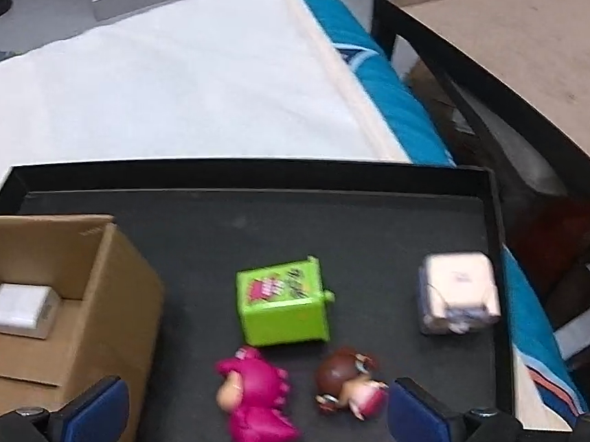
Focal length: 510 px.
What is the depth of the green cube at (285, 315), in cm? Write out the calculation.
Physical span ≈ 5.0 cm
Endpoints: (281, 264), (288, 344)
Span in pixels = √((288 − 281)² + (344 − 264)²) = 80 px
Distance = focal length × physical span / span in pixels = 510 × 5.0 / 80 = 31.9 cm
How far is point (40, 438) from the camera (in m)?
0.08
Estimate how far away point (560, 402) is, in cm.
29.2
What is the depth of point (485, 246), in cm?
35.7
